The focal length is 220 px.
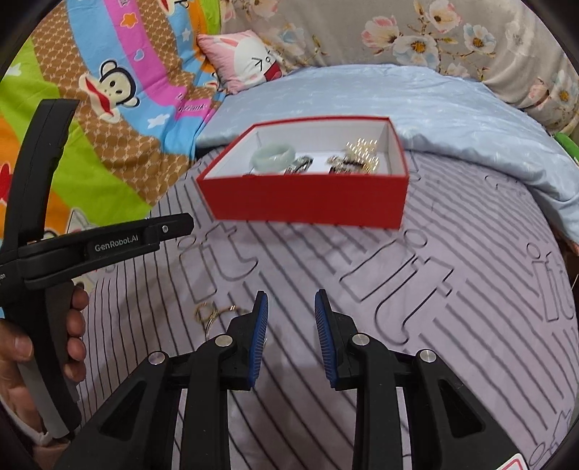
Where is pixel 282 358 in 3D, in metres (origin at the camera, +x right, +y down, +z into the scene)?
(-0.007, 0.091, 0.161)

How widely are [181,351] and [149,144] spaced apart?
0.465 metres

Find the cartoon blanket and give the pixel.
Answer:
[109, 90]

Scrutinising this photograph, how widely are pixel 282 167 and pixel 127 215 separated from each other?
31.6 centimetres

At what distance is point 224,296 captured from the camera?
0.207 metres

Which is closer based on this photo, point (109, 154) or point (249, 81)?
point (109, 154)

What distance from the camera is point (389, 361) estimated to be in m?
0.064

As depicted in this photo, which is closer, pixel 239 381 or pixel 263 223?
pixel 239 381

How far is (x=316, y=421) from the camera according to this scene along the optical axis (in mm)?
122

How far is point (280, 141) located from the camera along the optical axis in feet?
1.188

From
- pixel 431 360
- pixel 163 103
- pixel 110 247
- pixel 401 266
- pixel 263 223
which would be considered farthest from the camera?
pixel 163 103

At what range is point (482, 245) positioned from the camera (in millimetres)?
177

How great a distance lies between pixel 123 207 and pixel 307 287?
394mm

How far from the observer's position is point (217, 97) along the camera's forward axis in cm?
65.3

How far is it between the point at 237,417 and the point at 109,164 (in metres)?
0.499

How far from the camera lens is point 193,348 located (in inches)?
6.94

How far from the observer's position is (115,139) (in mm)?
342

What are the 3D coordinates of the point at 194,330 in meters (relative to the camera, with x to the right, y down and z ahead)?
(-0.092, 0.083, 0.188)
